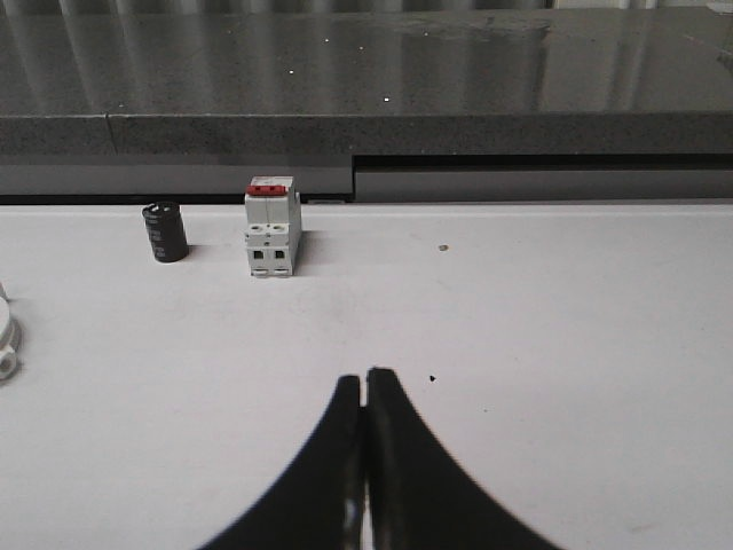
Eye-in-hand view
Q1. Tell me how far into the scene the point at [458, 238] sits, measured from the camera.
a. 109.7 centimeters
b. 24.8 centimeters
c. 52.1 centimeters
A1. c

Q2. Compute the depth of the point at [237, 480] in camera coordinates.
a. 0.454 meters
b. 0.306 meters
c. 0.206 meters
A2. b

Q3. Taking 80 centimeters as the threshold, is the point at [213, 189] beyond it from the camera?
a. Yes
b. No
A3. b

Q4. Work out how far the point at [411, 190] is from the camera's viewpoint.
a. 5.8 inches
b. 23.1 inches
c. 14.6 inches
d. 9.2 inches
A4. b

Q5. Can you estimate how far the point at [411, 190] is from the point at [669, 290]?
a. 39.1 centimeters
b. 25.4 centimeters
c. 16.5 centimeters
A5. b

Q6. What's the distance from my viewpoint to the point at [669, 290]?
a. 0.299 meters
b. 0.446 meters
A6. b

